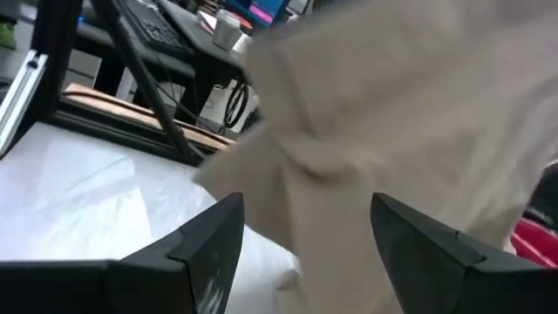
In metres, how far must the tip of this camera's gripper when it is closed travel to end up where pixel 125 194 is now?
0.40

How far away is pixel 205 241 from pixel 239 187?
0.340 feet

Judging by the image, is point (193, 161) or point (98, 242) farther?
point (193, 161)

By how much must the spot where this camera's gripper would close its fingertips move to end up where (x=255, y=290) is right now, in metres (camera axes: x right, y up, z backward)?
(-0.047, -0.169, -0.284)

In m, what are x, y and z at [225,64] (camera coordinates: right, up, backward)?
(-0.165, 0.273, -0.814)

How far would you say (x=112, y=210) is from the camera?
0.38 metres

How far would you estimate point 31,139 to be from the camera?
41.3 centimetres

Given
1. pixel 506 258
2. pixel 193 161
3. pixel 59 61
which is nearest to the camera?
pixel 506 258

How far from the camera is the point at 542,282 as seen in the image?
0.04 m

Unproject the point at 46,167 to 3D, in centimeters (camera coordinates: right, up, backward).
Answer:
(-32.7, -1.3, -38.5)

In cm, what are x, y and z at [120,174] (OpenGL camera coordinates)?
(-25.8, -2.6, -44.7)

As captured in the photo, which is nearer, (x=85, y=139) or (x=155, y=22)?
(x=85, y=139)

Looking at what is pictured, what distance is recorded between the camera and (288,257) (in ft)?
1.60

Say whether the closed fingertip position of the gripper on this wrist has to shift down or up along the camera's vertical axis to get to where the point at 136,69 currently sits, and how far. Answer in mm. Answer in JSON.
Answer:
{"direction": "up", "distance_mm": 150}

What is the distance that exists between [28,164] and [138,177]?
5.45 inches

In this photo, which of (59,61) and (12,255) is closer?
(12,255)

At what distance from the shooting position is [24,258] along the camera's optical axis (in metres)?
0.28

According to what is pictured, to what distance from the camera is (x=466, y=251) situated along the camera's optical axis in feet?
0.21

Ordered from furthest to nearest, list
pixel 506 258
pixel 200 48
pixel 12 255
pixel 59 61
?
pixel 200 48
pixel 59 61
pixel 12 255
pixel 506 258

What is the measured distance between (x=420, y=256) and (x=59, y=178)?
0.46 meters

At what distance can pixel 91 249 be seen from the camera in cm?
32.2

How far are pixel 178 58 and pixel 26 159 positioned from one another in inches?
19.87

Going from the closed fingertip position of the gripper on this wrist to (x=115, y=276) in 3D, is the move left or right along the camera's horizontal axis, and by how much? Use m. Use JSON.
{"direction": "left", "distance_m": 0.032}

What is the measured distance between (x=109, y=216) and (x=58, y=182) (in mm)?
84

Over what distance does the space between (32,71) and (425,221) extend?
490mm

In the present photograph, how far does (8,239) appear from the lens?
289 millimetres

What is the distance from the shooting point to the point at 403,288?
8.2cm
